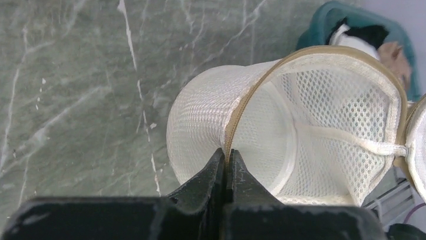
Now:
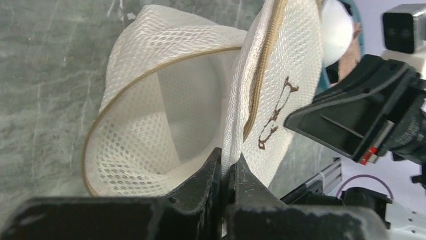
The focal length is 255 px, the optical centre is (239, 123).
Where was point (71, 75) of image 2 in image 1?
[117, 179]
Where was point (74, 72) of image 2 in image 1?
[119, 177]
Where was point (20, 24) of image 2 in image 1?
[87, 158]
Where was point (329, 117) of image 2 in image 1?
hidden
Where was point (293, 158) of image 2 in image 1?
hidden
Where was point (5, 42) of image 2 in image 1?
[80, 171]
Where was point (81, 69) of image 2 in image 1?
[123, 173]
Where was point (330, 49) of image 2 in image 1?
hidden
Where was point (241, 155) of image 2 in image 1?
moved
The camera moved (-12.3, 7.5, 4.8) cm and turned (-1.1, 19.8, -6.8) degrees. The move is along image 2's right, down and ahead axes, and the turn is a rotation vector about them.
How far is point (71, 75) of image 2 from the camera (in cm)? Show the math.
Match in image 1: (117, 179)
Lens distortion: small
With the camera's turn undone = (117, 179) rotated by (1.1, -19.8, 6.8) degrees = (-26, 164)
Disparity in x = -26 - 71 = -97 px
Pixels from centre = -26 - 239 = -265 px
Depth = (focal length * move right - pixels from centre * move ahead) / disparity = (255 * (-12.3) - (-265) * 4.8) / (-97) = (-3136.5 - (-1272)) / (-97) = -1864.5 / (-97) = 19.2 cm
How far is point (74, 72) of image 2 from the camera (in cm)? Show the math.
Match in image 1: (119, 177)
Lens distortion: small
With the camera's turn undone = (119, 177) rotated by (1.1, -19.8, 6.8) degrees = (-23, 162)
Disparity in x = -23 - 74 = -97 px
Pixels from centre = -23 - 239 = -262 px
Depth = (focal length * move right - pixels from centre * move ahead) / disparity = (255 * (-12.3) - (-262) * 4.8) / (-97) = (-3136.5 - (-1257.6)) / (-97) = -1878.9 / (-97) = 19.4 cm
